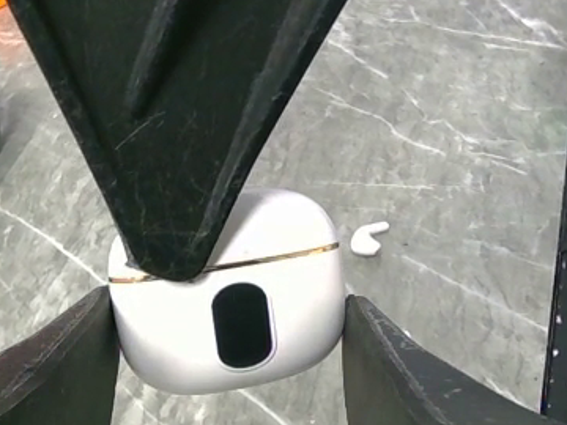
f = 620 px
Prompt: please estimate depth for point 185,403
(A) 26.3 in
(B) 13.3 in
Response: B

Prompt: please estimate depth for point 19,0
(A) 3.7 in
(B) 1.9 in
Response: A

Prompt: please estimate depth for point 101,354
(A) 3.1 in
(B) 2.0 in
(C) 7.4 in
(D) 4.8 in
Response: D

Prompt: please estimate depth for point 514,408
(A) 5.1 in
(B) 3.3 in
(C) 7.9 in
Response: B

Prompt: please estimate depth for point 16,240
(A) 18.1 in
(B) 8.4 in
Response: A

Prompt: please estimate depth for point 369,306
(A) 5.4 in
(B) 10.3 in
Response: A

